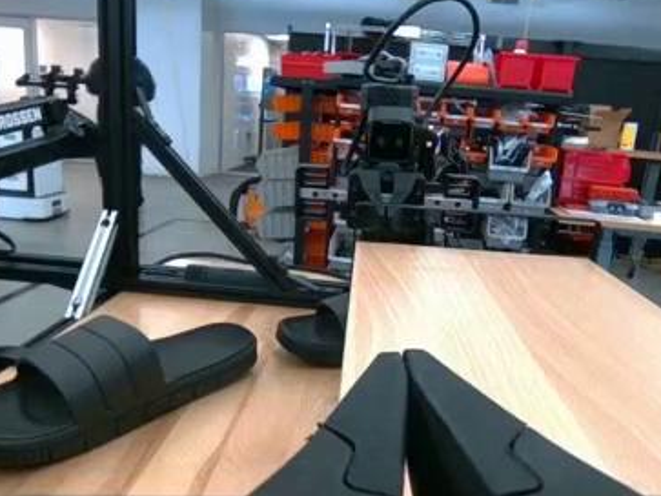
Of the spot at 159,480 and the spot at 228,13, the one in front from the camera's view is the spot at 159,480.
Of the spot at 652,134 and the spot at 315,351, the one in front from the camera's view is the spot at 315,351.
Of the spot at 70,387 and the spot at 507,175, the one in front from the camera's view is the spot at 70,387.
